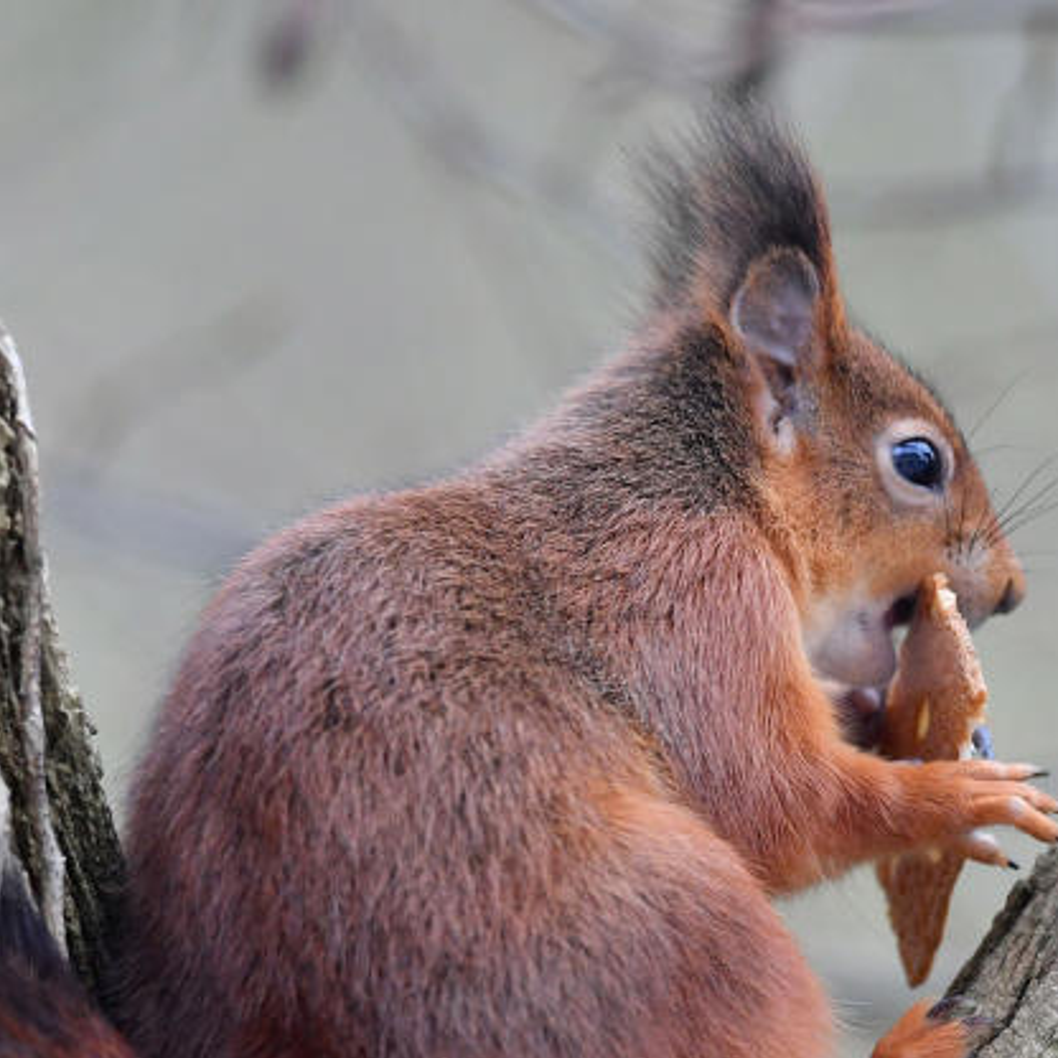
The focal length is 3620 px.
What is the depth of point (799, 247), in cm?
64.6
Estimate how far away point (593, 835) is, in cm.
51.9
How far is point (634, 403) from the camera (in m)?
0.63
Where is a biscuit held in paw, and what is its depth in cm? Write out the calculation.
Pixel: (929, 733)
Opposite edges: (914, 982), (939, 576)
Span in the image = sqrt((939 - 914)^2 + (982 - 576)^2) = 407 px
Real span: about 6.9 cm
Distance from the camera = focal length * real span / span in the image = 3620 * 6.9 / 407 = 61.4 cm
